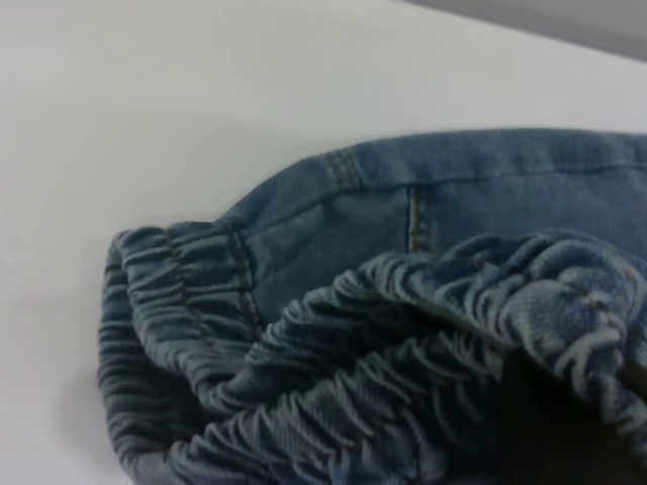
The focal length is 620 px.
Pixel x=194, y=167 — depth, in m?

I'd say 0.256 m.

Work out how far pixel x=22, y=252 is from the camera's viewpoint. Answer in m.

Maybe 0.228 m.

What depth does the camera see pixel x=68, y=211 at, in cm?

About 23.7 cm.

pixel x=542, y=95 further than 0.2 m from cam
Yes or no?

yes

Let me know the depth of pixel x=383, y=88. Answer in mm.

The camera is 297 mm from pixel x=383, y=88.

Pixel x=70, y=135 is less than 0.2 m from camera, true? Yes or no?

no

